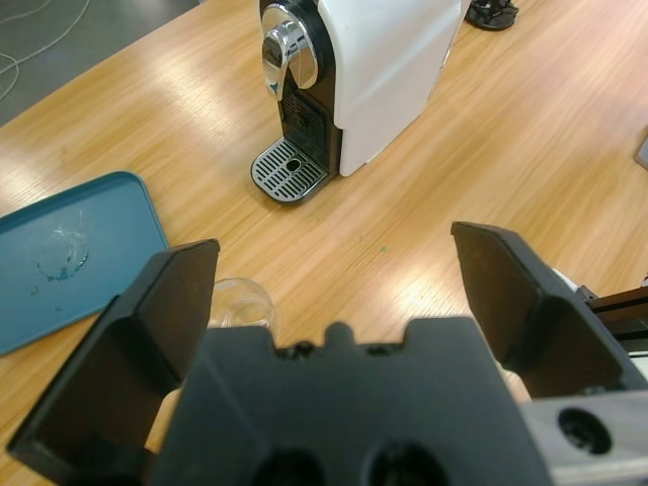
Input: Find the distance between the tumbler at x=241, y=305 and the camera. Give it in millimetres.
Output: Around 355 mm
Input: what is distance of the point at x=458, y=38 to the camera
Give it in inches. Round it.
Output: Around 20 in
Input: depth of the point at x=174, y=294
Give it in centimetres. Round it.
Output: Around 9 cm
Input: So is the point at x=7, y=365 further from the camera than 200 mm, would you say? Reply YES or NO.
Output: YES
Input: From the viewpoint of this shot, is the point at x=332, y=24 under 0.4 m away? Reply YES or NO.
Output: YES
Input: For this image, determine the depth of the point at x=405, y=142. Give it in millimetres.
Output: Around 438 mm
